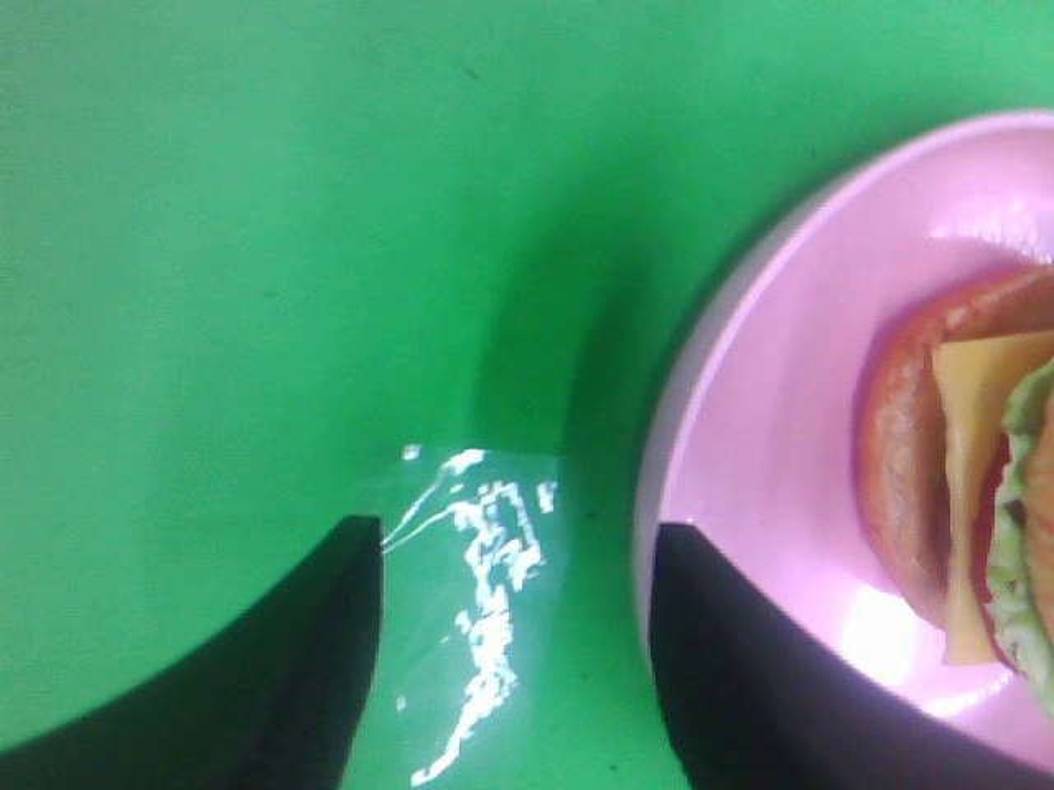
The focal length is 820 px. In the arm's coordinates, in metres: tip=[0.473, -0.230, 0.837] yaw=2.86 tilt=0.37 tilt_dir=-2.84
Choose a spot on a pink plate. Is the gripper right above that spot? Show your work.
Pink plate: at (774, 428)
Spot straight below the gripper: (426, 452)
Gap right in the image ≈ 0.080 m
Gap up in the image ≈ 0.004 m
Image right, in the arm's axes = (cos(yaw), sin(yaw)) = (cos(2.86), sin(2.86)) = (-0.961, 0.278)
Image up, in the arm's axes = (-sin(yaw), cos(yaw)) = (-0.278, -0.961)
Move = gap right × image right + gap up × image up = 0.080 × (-0.961, 0.278) + 0.004 × (-0.278, -0.961) = (-0.078, 0.018) m
New position = tip + move = (0.473, -0.230) + (-0.078, 0.018) = (0.395, -0.212) m
Length of the move = √((-0.078)² + 0.018²) = 0.080 m
Lined up (within 0.02 m)? 0.080 ≥ 0.02, so no
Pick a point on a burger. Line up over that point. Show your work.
Burger: at (972, 478)
Spot straight below the gripper: (426, 452)
Gap right in the image ≈ 0.104 m
Gap up in the image ≈ 0.001 m
Image right, in the arm's axes = (cos(yaw), sin(yaw)) = (cos(2.86), sin(2.86)) = (-0.961, 0.278)
Image up, in the arm's axes = (-sin(yaw), cos(yaw)) = (-0.278, -0.961)
Move = gap right × image right + gap up × image up = 0.104 × (-0.961, 0.278) + 0.001 × (-0.278, -0.961) = (-0.100, 0.028) m
New position = tip + move = (0.473, -0.230) + (-0.100, 0.028) = (0.373, -0.202) m
Length of the move = √((-0.100)² + 0.028²) = 0.104 m
Lined up already (within 0.02 m)? 0.104 ≥ 0.02, so no
